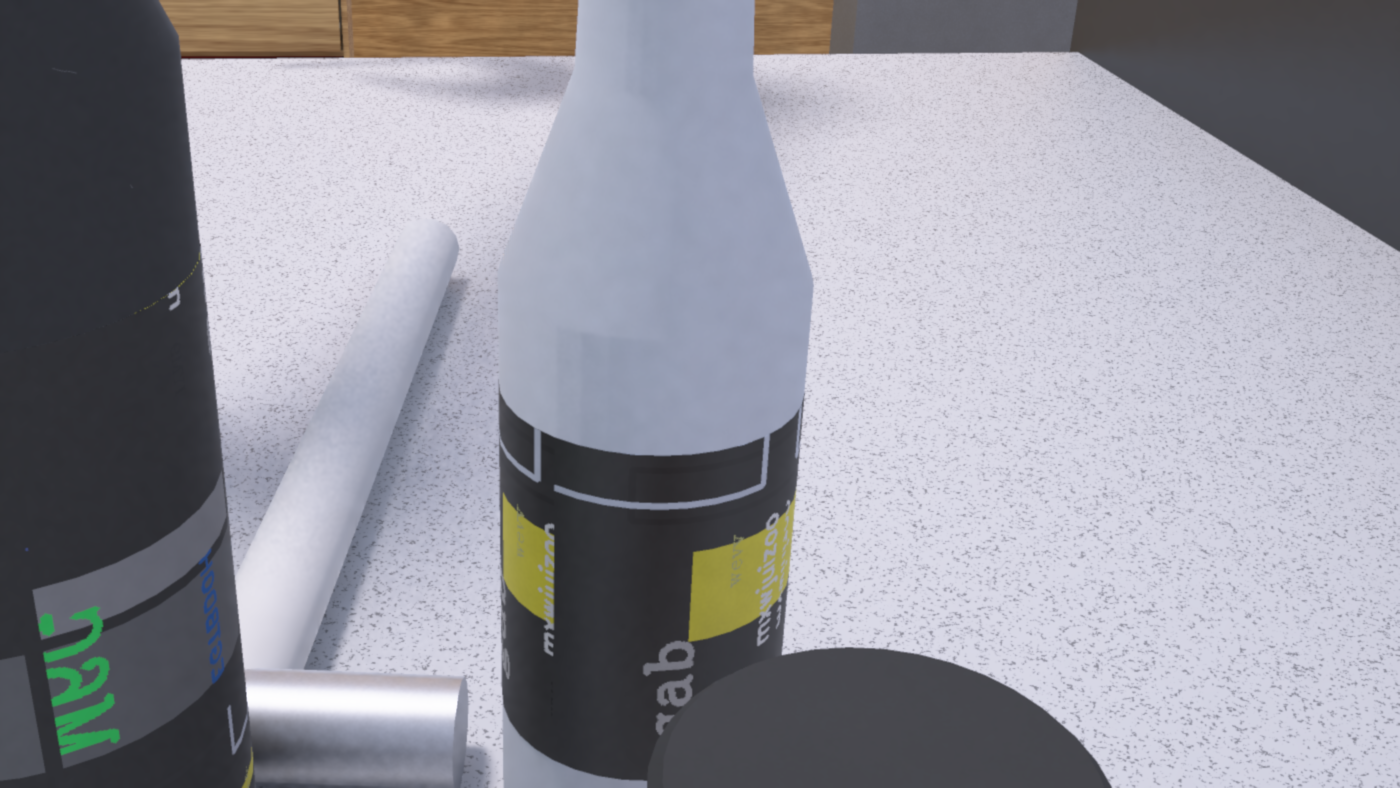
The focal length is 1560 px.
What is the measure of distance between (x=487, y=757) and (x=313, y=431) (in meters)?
0.14

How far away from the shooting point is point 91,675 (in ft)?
0.84

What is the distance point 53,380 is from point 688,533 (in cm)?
11.3

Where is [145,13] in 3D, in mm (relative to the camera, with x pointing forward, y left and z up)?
(238, 84, 58)

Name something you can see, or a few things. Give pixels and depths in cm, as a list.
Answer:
- hammer (311, 550): 41.5 cm

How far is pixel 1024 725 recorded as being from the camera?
21.4 cm

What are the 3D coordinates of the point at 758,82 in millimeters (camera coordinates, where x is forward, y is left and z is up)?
(929, -35, 185)

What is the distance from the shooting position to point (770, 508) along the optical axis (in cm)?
30.0

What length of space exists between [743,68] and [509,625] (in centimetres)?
12.3

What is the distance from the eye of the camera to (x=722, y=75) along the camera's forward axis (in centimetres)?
26.8

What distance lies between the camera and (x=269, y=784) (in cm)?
36.0

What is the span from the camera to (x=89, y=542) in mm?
248

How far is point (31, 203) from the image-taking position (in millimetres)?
222

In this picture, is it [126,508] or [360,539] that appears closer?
[126,508]

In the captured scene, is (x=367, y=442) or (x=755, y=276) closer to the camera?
(x=755, y=276)

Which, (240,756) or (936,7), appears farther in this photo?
(936,7)

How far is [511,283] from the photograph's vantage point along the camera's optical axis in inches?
11.21

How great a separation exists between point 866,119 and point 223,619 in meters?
0.64
